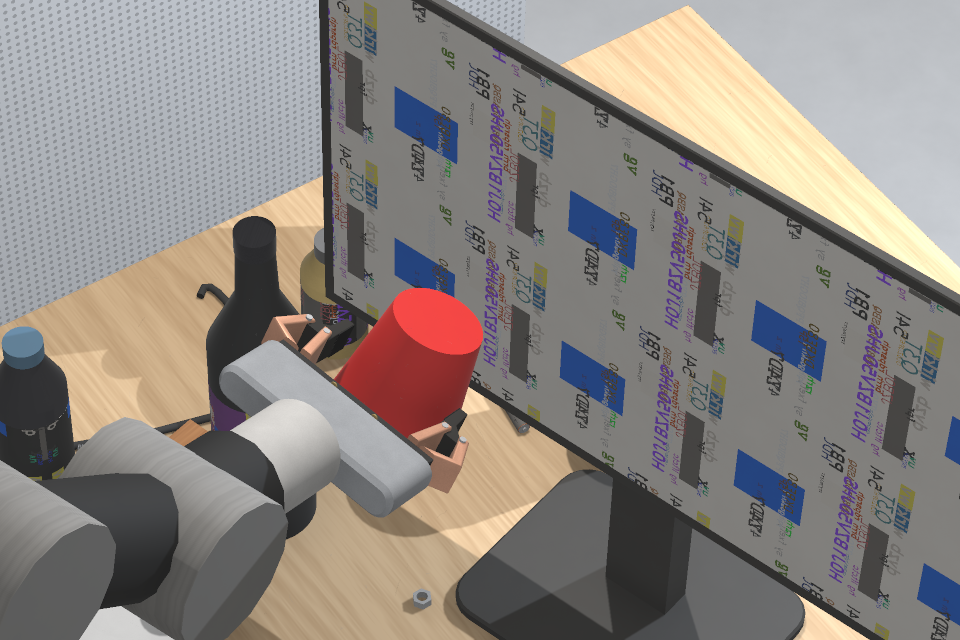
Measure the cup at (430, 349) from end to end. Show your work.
Real size ≈ 9.2 cm
Opposite edges: (380, 416), (464, 305)
Apparent size = sqrt((464 - 380)^2 + (416 - 305)^2) = 139 px
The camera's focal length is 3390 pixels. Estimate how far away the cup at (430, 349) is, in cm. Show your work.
Depth = focal length * real size / apparent size = 3390 * 9.2 / 139 = 224.4 cm
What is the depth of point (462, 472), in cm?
258.1
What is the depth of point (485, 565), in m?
2.510
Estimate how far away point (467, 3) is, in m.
3.170
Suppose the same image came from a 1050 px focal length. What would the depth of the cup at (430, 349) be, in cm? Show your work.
Depth = focal length * real size / apparent size = 1050 * 9.2 / 139 = 69.5 cm
